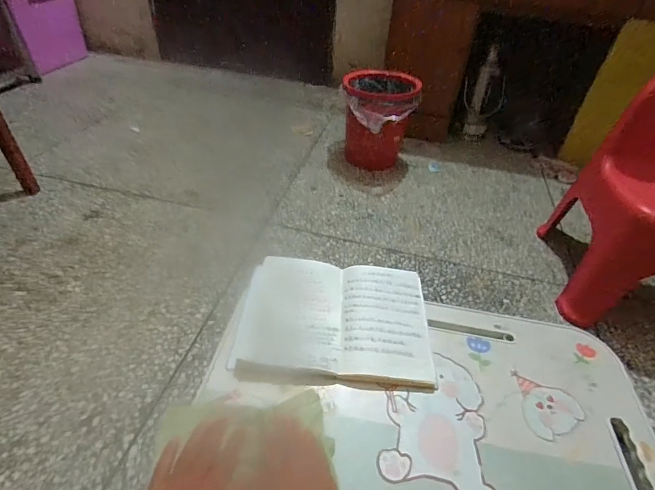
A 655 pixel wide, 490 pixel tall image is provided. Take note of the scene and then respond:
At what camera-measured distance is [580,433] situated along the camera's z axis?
19.40 inches

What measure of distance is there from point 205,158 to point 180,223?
32.2 centimetres

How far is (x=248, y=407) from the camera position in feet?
1.57

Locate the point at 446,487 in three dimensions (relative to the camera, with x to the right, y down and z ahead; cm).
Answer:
(13.9, 28.4, 45.1)

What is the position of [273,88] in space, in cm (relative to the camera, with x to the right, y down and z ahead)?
(-24.8, -72.0, 177.3)

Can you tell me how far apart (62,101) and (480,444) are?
178.1cm

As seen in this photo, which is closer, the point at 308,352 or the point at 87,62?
the point at 308,352

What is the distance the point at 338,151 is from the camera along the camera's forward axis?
139.8 centimetres

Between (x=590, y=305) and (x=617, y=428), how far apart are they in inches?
19.09

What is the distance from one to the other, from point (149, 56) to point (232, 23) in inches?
19.78

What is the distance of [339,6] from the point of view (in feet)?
4.92

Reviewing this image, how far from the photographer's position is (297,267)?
62.8 centimetres

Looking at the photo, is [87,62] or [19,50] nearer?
[19,50]

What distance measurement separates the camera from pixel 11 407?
2.289ft

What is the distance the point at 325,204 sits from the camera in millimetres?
1170

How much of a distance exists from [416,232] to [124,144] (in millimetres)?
1011

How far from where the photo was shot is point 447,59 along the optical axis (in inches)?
52.85

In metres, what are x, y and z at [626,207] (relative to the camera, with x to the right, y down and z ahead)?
(0.650, -0.081, 0.838)

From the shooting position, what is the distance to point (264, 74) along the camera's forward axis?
1854 millimetres

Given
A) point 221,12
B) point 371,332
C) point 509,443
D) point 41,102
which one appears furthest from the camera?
point 221,12

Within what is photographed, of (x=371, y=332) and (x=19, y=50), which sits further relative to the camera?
(x=19, y=50)

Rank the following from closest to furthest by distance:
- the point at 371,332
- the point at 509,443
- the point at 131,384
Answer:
the point at 509,443 < the point at 371,332 < the point at 131,384

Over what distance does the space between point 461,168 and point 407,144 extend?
237mm
